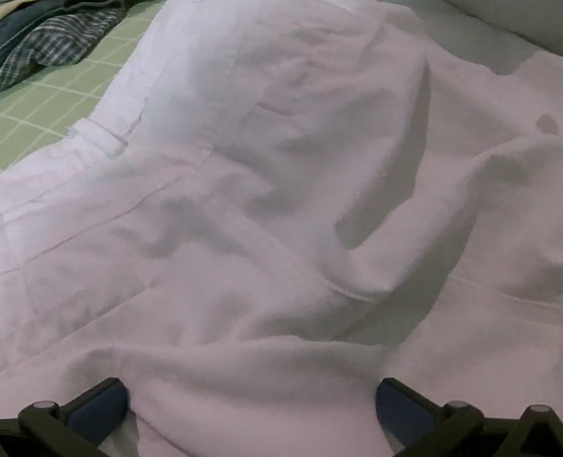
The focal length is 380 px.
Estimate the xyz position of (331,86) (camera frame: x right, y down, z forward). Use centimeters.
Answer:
(2.3, -6.5, 16.6)

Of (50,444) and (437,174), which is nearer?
(50,444)

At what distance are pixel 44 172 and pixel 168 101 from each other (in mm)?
83

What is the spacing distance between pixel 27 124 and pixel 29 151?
0.131ft

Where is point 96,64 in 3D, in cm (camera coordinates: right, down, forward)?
(-16.6, -16.1, 30.6)

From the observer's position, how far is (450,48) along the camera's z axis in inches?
13.36

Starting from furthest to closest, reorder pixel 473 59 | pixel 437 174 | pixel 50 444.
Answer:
pixel 473 59
pixel 437 174
pixel 50 444

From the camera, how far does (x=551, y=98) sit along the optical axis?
299 mm

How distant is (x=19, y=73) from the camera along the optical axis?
0.282 metres

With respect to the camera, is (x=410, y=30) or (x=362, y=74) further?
(x=410, y=30)

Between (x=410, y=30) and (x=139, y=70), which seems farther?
(x=410, y=30)

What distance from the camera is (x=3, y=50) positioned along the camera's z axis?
0.876 feet

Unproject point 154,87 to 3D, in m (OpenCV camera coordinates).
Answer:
(-0.072, -0.085, 0.206)

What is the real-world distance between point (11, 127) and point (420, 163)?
0.993ft

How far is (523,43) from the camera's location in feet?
0.903

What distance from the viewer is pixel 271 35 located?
17.7 centimetres

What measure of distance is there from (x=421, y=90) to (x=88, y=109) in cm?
23.6

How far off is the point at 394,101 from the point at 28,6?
0.363 metres

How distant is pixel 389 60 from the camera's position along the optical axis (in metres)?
0.163

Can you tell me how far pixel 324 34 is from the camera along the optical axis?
173 millimetres

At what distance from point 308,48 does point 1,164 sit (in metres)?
0.229

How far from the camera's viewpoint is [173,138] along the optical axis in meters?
0.198

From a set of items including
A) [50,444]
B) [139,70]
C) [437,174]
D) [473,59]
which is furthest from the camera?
[473,59]
